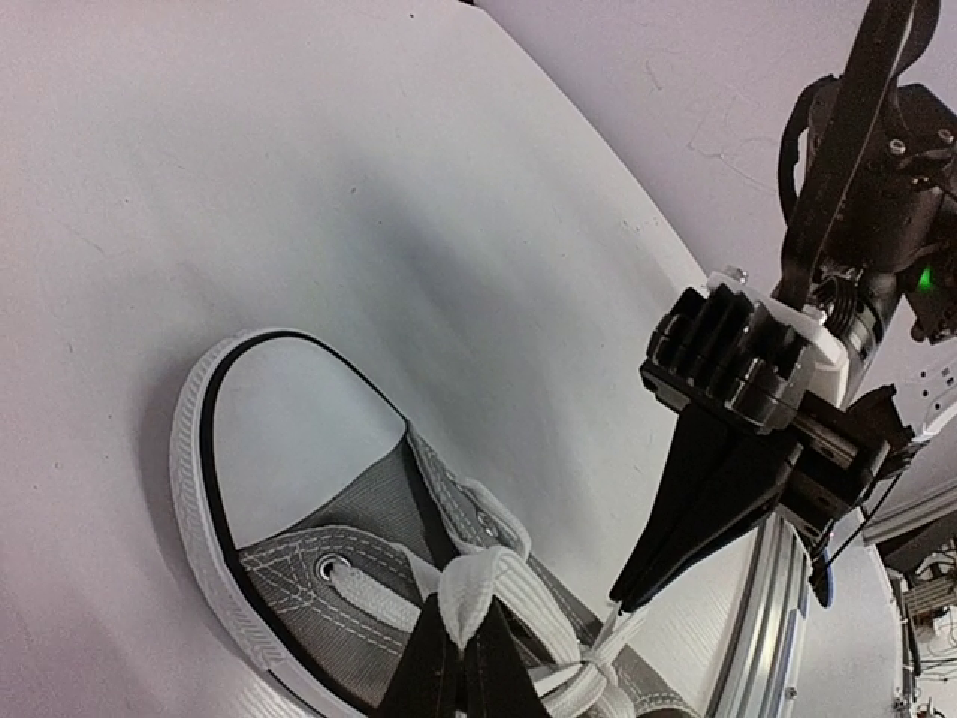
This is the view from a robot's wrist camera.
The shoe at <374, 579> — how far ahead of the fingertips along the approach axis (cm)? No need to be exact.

3 cm.

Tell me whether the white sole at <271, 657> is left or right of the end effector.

Left.

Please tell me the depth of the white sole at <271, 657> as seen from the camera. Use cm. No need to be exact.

11 cm.

